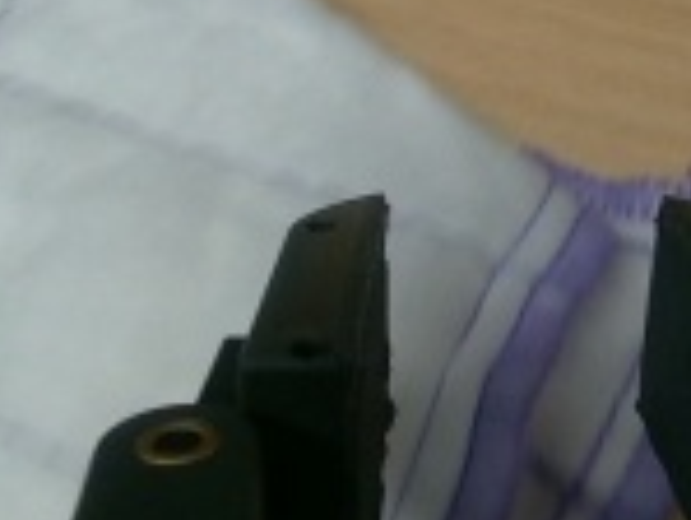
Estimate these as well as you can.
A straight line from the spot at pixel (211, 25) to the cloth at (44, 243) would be 5.1 cm long.
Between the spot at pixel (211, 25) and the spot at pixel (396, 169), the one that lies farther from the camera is the spot at pixel (211, 25).
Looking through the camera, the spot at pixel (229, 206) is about 16.4 cm away.
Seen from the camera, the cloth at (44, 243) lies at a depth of 16.9 cm.
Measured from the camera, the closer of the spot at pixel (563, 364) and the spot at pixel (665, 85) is the spot at pixel (563, 364).
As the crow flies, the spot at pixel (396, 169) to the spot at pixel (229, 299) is 3.3 cm.
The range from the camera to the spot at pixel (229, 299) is 15.4 cm.
